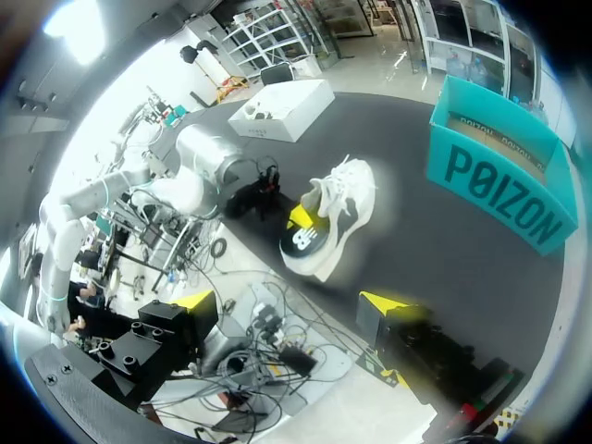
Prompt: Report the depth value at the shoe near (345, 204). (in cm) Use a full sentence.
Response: The shoe near (345, 204) has a depth from the camera of 35.9 cm.

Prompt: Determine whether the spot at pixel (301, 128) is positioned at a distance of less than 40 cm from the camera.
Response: No

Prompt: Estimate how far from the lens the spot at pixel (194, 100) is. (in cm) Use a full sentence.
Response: Measured from the camera, the spot at pixel (194, 100) is 372.3 cm away.

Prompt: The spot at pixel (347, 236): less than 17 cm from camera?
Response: No

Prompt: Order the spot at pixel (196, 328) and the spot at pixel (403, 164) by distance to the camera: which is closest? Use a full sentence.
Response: Between the spot at pixel (196, 328) and the spot at pixel (403, 164), the one more in the foreground is the spot at pixel (196, 328).

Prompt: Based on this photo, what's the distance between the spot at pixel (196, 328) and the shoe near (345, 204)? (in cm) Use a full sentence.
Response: The 3D distance between the spot at pixel (196, 328) and the shoe near (345, 204) comes to 32.9 cm.

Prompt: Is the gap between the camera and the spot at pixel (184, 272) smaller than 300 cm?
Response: Yes

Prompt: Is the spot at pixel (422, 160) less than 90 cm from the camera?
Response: Yes

